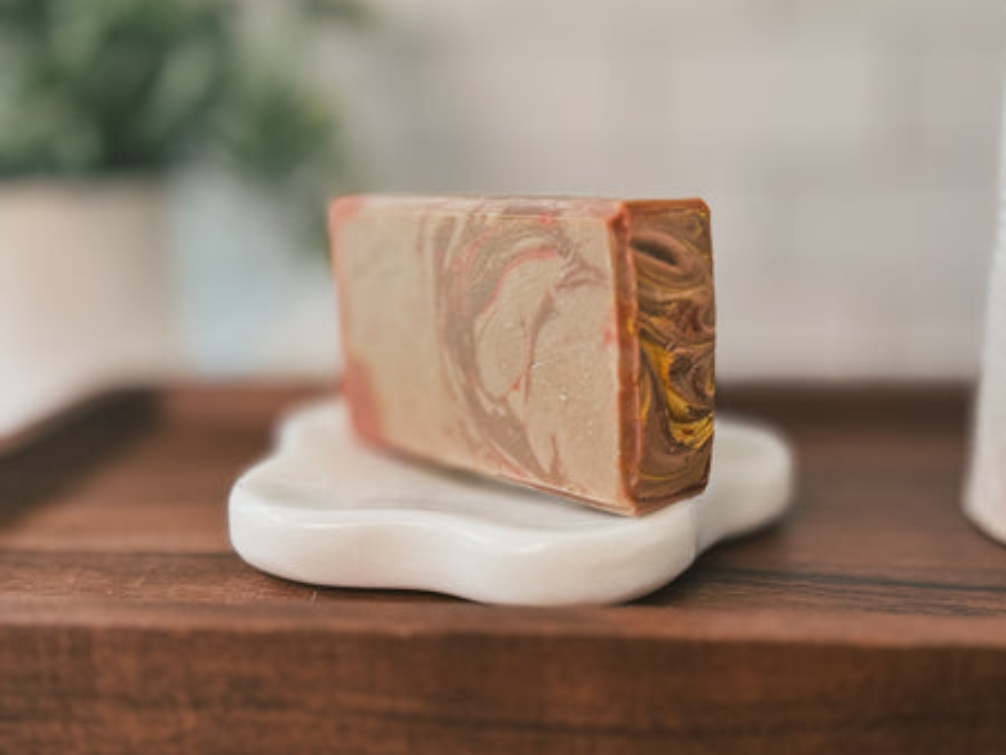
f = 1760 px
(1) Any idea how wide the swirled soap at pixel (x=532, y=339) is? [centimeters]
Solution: 8.0 cm
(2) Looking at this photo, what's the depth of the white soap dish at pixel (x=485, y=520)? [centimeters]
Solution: 36.2 cm
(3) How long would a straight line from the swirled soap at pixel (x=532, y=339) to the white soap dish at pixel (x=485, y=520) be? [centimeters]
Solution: 3.9 cm
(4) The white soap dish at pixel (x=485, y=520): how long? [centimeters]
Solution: 11.1 cm
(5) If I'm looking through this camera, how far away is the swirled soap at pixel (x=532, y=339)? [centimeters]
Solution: 36.2 cm
